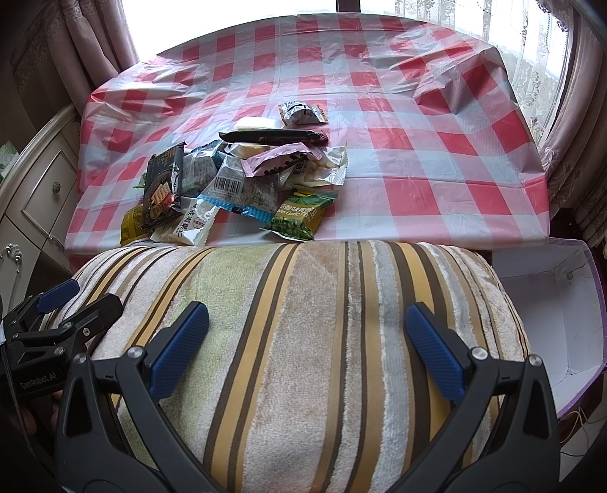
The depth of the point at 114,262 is 16.4 cm.
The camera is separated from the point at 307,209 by 21.3 cm.
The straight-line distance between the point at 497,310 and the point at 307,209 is 17.7 cm.
